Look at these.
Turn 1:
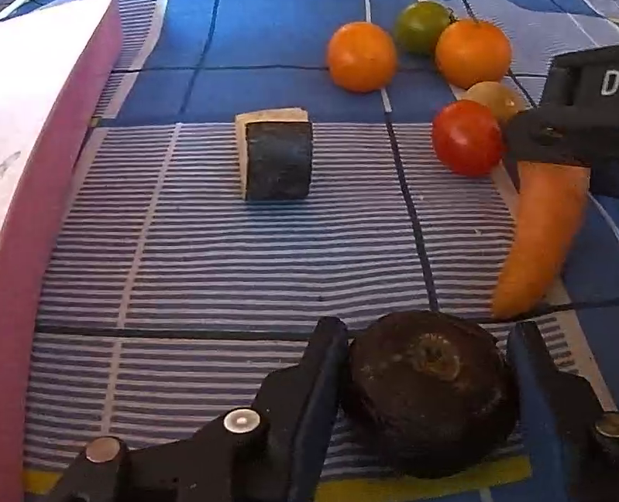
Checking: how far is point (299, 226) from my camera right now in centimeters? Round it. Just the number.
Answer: 16
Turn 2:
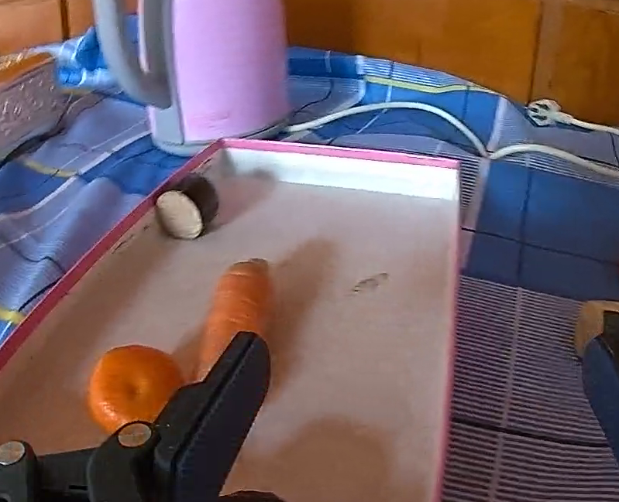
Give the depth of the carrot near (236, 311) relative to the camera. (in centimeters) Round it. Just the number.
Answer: 21
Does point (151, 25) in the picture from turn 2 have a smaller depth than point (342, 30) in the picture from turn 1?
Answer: nope
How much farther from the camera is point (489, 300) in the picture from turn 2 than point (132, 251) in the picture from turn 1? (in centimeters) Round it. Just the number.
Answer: 10
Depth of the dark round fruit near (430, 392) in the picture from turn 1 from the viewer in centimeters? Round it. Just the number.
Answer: 9
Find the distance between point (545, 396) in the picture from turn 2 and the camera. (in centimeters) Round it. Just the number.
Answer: 19
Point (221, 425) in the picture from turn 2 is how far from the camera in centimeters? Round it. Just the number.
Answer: 9
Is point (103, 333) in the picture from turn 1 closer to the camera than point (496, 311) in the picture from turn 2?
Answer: yep
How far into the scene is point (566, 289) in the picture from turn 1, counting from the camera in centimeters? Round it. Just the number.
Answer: 14
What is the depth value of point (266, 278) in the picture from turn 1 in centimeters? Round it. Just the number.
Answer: 15
